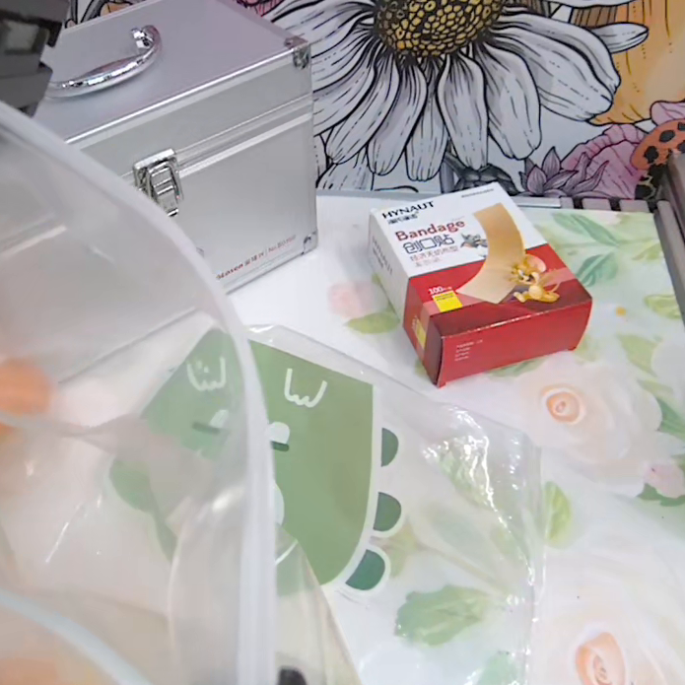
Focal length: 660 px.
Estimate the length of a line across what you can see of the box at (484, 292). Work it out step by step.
Actual size: about 13.6 cm
Edges: (456, 192), (506, 365)
Apparent size = sqrt((506 - 456)^2 + (365 - 192)^2) = 180 px
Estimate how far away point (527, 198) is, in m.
0.650
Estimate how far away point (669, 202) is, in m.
0.565
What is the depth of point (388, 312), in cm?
50.2
